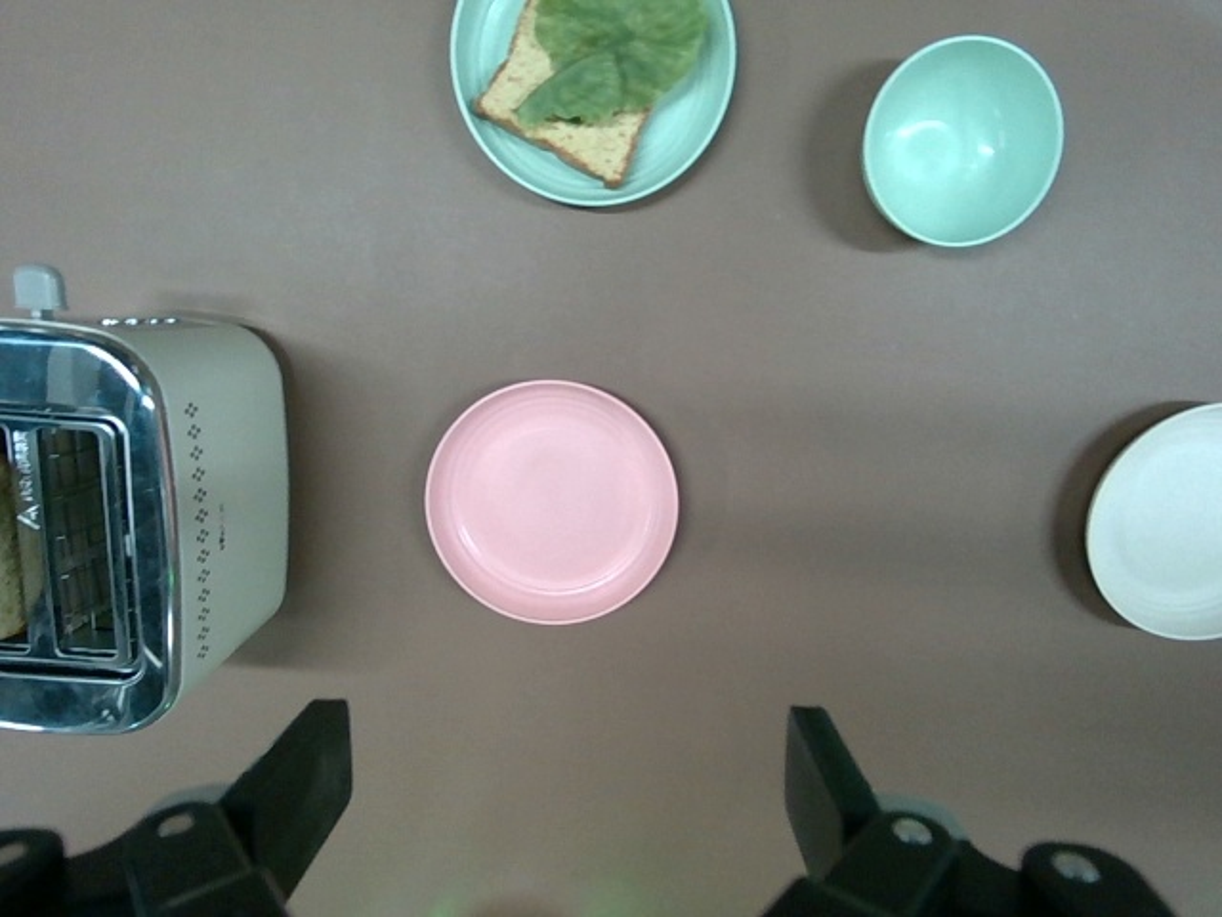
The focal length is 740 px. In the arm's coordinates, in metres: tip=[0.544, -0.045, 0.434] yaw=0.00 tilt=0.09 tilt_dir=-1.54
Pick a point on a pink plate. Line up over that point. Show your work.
Pink plate: pixel (554, 491)
Spot straight below the gripper: (602, 451)
Error right in the image ≈ -0.040 m
Error up in the image ≈ -0.033 m
Image right, in the arm's axes = (cos(yaw), sin(yaw)) = (cos(0.00), sin(0.00)) = (1.000, 0.000)
Image up, in the arm's axes = (-sin(yaw), cos(yaw)) = (0.000, 1.000)
Move = error right × image right + error up × image up = -0.040 × (1.000, 0.000) + (-0.033) × (0.000, 1.000) = (-0.040, -0.033) m
New position = tip + move = (0.544, -0.045) + (-0.040, -0.033) = (0.504, -0.078) m
Distance to move = √((-0.040)² + (-0.033)²) = 0.052 m
Lined up already (within 0.02 m)? 0.052 ≥ 0.02, so no
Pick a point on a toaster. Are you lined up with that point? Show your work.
Toaster: pixel (142, 425)
Spot straight below the gripper: (602, 451)
Error right in the image ≈ -0.254 m
Error up in the image ≈ 0.047 m
Image right, in the arm's axes = (cos(yaw), sin(yaw)) = (cos(0.00), sin(0.00)) = (1.000, 0.000)
Image up, in the arm's axes = (-sin(yaw), cos(yaw)) = (0.000, 1.000)
Move = error right × image right + error up × image up = -0.254 × (1.000, 0.000) + 0.047 × (0.000, 1.000) = (-0.254, 0.047) m
New position = tip + move = (0.544, -0.045) + (-0.254, 0.047) = (0.290, 0.002) m
Distance to move = √((-0.254)² + 0.047²) = 0.258 m
Lined up (within 0.02 m)? 0.258 ≥ 0.02, so no
